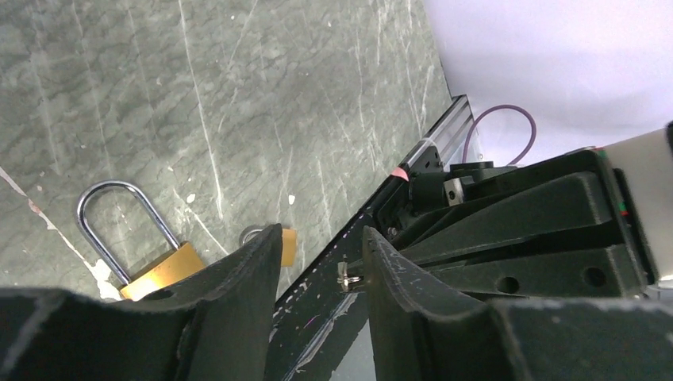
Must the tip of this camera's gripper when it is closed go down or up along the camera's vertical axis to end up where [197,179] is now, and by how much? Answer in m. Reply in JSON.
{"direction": "up", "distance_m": 0.028}

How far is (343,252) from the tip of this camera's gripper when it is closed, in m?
0.272

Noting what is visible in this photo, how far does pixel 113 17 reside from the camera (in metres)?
0.246

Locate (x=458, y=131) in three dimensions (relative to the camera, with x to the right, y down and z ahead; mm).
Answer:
(236, -118, 657)

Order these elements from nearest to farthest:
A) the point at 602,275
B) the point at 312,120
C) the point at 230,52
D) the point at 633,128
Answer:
1. the point at 602,275
2. the point at 230,52
3. the point at 312,120
4. the point at 633,128

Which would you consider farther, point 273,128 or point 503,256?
point 273,128

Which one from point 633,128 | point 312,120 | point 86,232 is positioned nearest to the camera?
point 86,232

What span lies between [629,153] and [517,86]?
554 mm

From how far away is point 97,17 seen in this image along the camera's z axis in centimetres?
23.8

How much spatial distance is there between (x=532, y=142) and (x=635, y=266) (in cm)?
61.3

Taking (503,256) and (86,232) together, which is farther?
(86,232)

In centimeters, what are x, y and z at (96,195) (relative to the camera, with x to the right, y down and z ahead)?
(-16.6, 0.2, 23.5)

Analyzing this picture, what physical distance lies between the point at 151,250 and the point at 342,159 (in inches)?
9.21

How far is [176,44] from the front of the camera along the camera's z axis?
278 mm

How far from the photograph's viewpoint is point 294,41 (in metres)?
0.369

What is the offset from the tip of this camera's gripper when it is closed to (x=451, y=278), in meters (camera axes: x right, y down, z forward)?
(0.062, 0.024, 0.015)

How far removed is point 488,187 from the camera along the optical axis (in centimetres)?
19.3

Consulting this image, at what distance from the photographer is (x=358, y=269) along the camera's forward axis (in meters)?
0.175

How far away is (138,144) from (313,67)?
211 millimetres

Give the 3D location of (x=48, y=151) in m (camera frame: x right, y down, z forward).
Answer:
(-0.184, -0.027, 0.218)

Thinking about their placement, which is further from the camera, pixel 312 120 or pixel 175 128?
pixel 312 120

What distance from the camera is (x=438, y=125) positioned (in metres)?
0.603

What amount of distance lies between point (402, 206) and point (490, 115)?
337 millimetres

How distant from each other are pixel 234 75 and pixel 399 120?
0.274 metres

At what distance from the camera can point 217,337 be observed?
0.230 ft

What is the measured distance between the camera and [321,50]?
1.309 feet

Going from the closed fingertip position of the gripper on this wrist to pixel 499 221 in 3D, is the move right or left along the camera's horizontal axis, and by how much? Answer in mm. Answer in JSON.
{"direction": "right", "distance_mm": 81}
